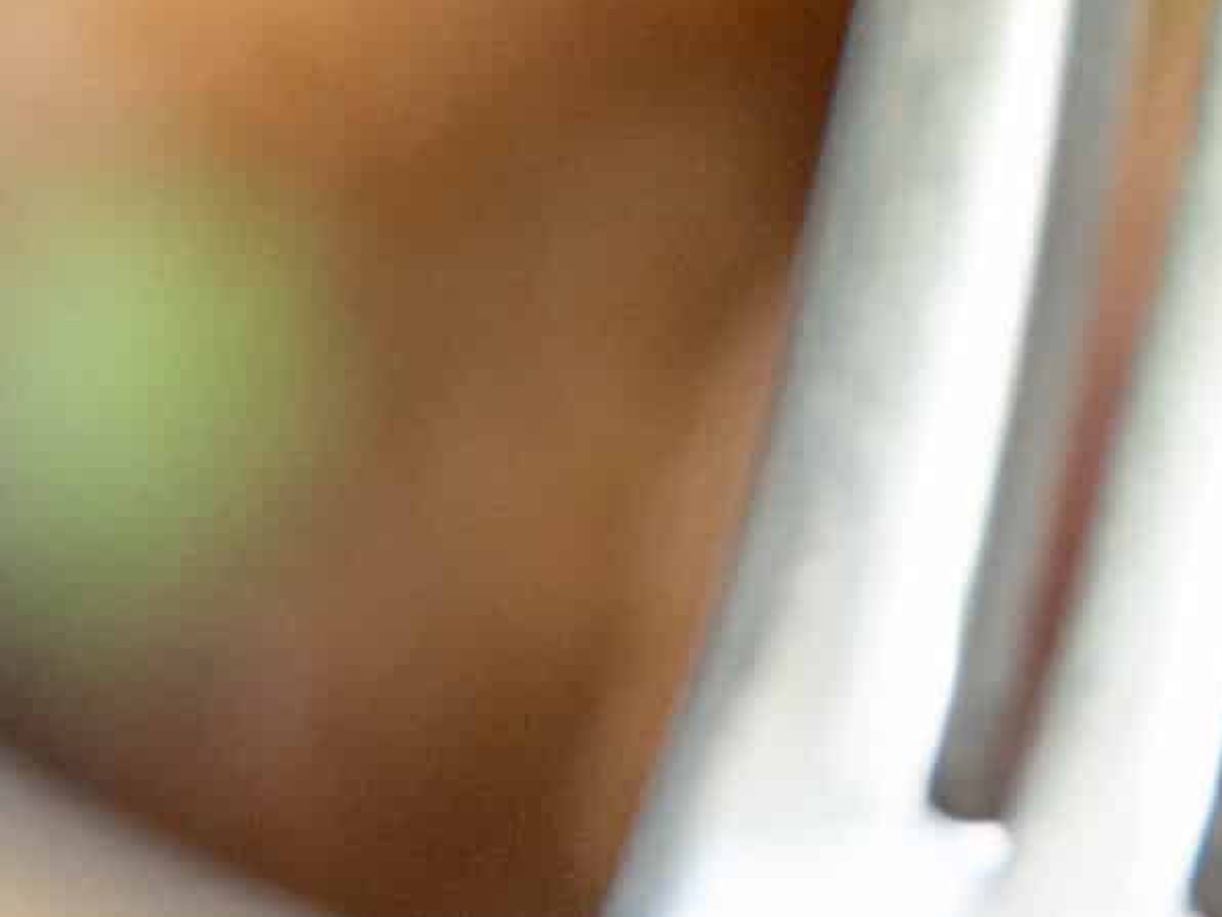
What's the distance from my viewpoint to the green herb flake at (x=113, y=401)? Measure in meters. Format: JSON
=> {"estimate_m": 0.177}
